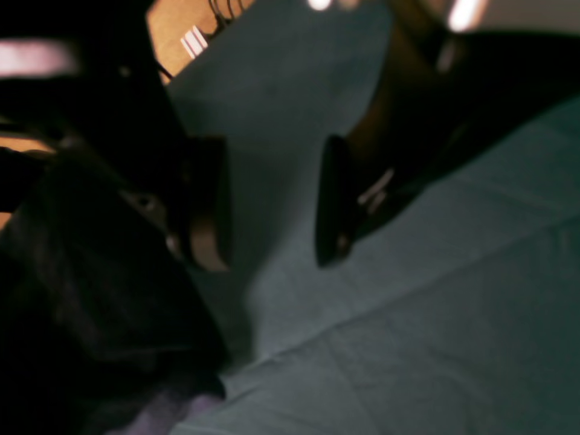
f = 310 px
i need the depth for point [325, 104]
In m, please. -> 0.175 meters.
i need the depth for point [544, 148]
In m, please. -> 0.155 meters.
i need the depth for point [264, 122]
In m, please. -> 0.184 meters.
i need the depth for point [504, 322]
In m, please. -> 0.169 meters.
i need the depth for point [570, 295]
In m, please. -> 0.161 meters.
